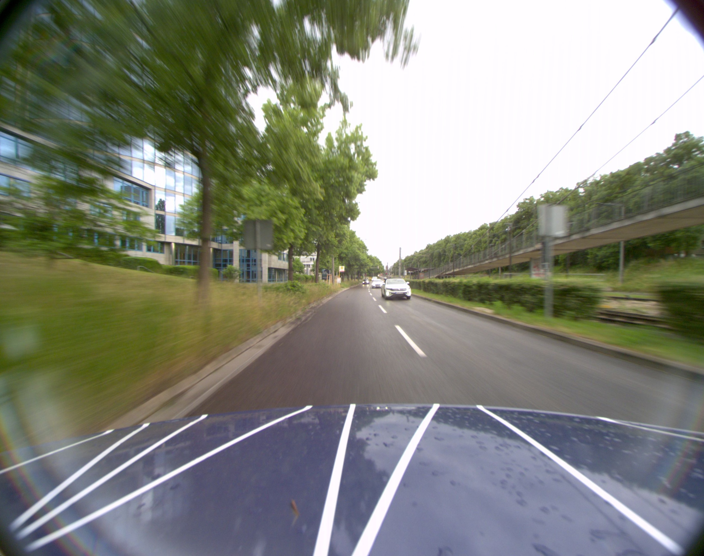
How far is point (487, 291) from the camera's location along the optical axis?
12.5 meters

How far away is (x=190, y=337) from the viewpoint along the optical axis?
13.5 feet

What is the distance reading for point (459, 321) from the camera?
28.2 ft

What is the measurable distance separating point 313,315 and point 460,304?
7299 mm

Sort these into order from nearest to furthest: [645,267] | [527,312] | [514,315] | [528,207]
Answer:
[514,315]
[527,312]
[645,267]
[528,207]

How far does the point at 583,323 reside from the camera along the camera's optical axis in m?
7.94

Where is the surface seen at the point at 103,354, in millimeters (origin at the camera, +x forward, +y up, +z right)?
(2875, -861, -2901)

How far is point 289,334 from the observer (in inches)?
286

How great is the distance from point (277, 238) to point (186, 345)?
5.83 m

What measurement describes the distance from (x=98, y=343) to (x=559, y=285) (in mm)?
10985

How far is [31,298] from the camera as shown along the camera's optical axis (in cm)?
463

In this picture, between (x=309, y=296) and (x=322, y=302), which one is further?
(x=322, y=302)

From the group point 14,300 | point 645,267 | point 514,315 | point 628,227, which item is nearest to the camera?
point 14,300

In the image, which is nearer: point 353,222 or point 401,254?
point 353,222

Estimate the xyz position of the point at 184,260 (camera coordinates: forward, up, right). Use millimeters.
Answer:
(41315, 3441, -28330)

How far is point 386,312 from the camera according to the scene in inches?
434

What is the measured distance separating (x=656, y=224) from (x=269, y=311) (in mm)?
17774

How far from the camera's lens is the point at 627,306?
12.1 metres

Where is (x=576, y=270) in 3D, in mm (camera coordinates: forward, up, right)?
(40668, 1615, 36702)

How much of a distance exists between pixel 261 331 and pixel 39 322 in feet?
12.0

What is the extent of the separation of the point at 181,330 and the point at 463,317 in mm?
8733

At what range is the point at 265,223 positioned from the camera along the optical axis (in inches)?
342

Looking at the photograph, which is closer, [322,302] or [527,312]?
[527,312]
